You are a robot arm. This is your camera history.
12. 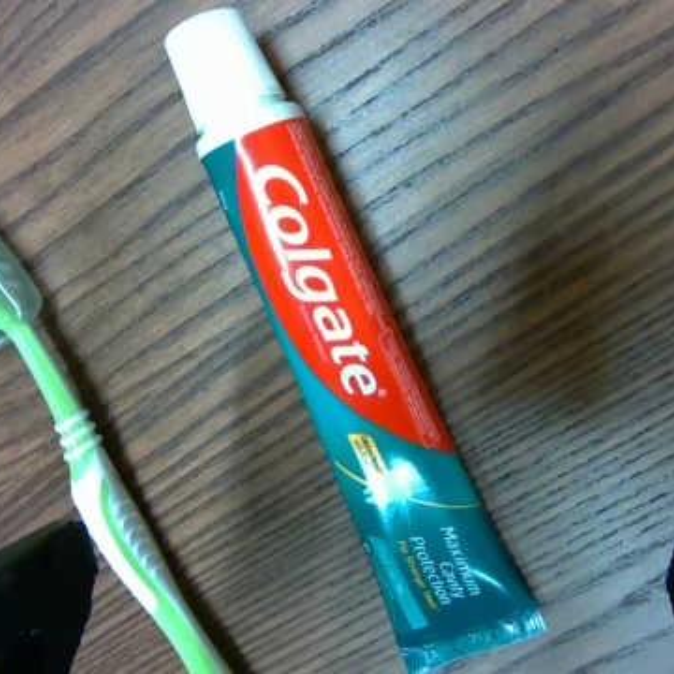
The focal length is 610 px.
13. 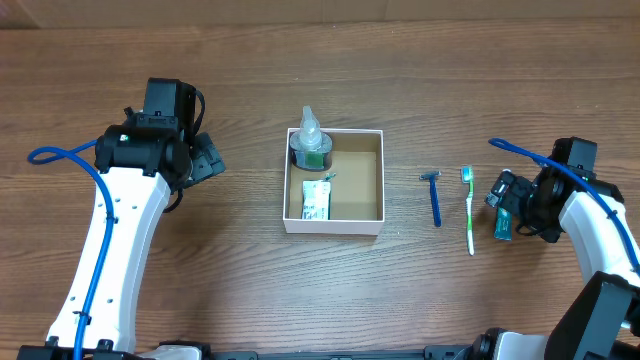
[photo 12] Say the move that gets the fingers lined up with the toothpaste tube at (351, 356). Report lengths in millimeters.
4 mm left / 19 mm up

